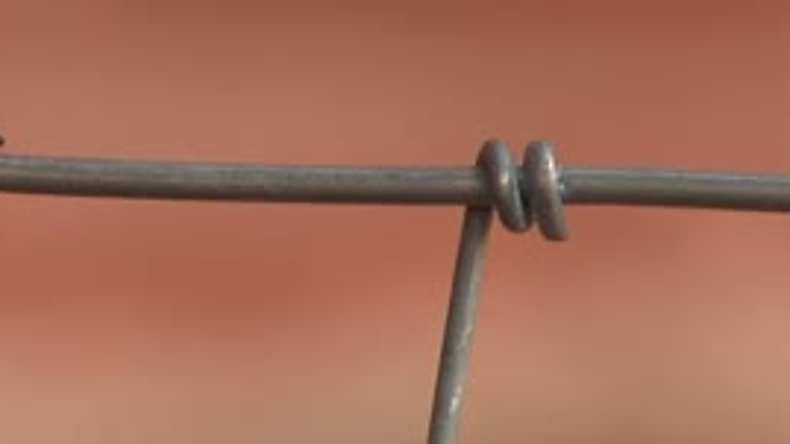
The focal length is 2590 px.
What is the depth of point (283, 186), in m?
0.210
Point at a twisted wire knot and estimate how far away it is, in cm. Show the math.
Pixel: (527, 189)
Opposite edges: (491, 139), (565, 239)
Size in the image = √((565 − 491)² + (239 − 139)²) = 124 px
Actual size ≈ 1.0 cm
Distance = focal length × actual size / size in the image = 2590 × 1.0 / 124 = 20.9 cm
